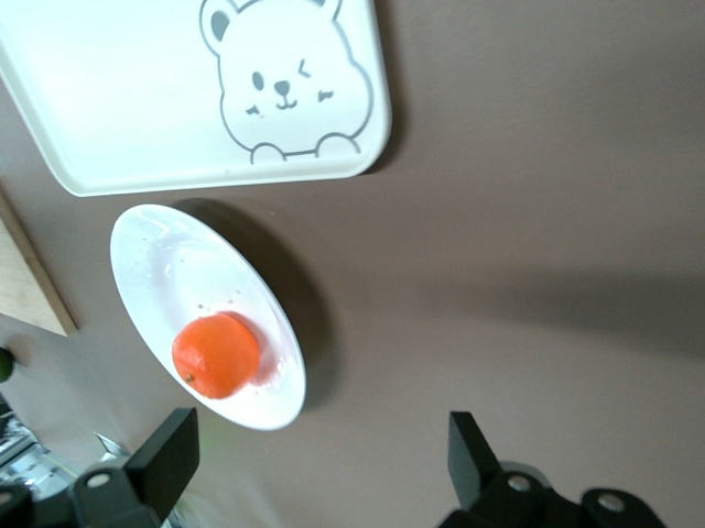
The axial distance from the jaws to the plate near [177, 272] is twenty-four centimetres.
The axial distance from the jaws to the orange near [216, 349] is eighteen centimetres.
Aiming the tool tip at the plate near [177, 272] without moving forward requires fifteen centimetres to the left and three centimetres up.
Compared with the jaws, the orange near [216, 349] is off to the left.
